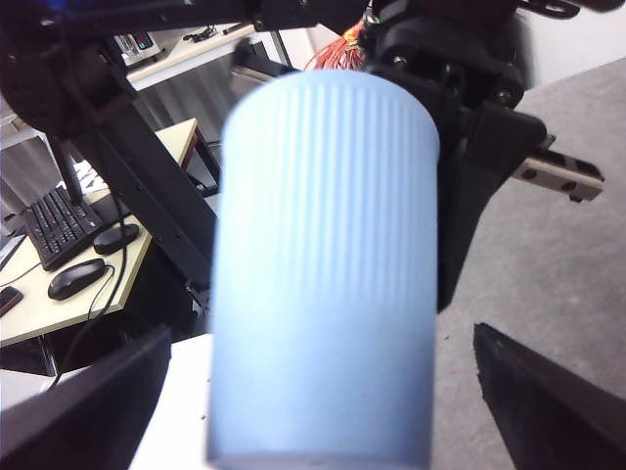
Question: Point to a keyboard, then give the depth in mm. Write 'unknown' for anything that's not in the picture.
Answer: (59, 228), 1127 mm

